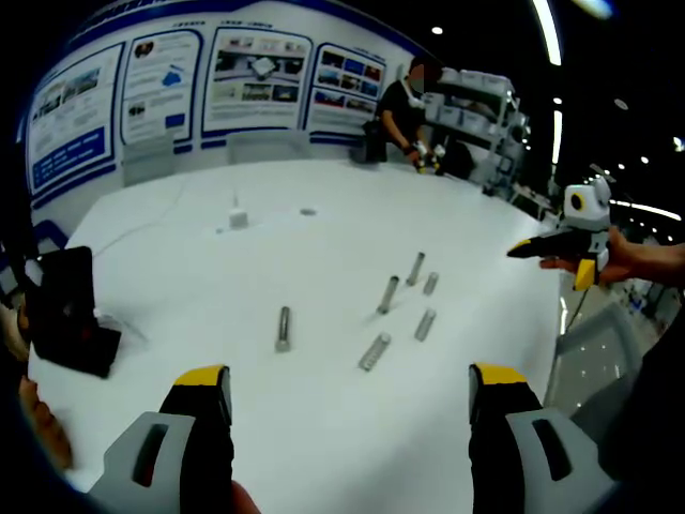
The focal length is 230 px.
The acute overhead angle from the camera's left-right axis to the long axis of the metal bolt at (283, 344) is 90°.
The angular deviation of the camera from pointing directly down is 56°.
